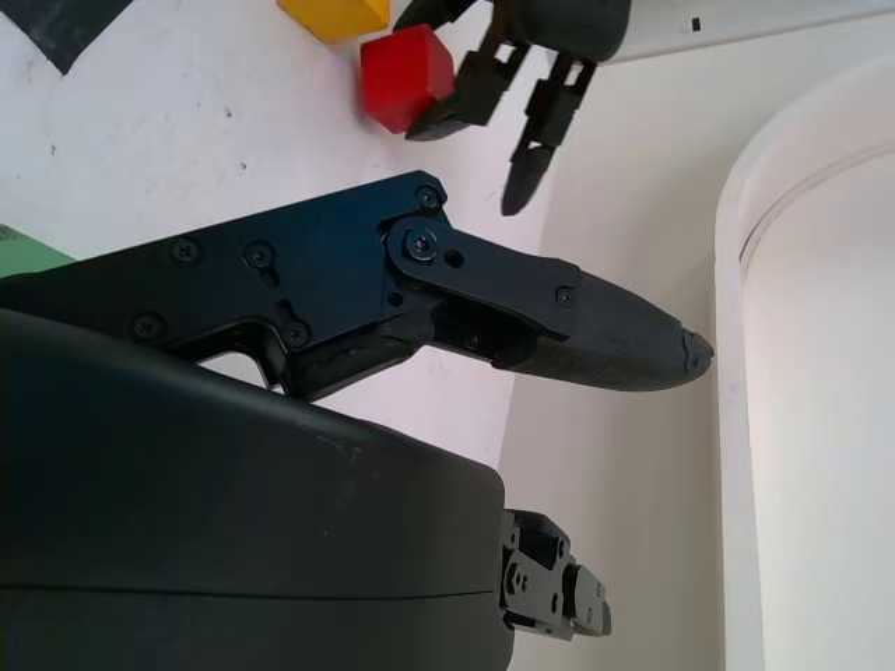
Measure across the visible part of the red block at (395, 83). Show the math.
Actual size: about 6.5 cm
Endpoints: (362, 95), (451, 64)
Size in the image = sqrt((451 - 362)^2 + (95 - 64)^2) = 94 px
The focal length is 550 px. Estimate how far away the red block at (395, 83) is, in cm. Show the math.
Depth = focal length * actual size / size in the image = 550 * 6.5 / 94 = 38.0 cm
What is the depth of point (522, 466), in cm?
86.5
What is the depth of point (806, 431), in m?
0.784
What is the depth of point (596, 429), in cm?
85.8
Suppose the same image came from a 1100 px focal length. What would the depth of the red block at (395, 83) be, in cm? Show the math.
Depth = focal length * actual size / size in the image = 1100 * 6.5 / 94 = 76.1 cm
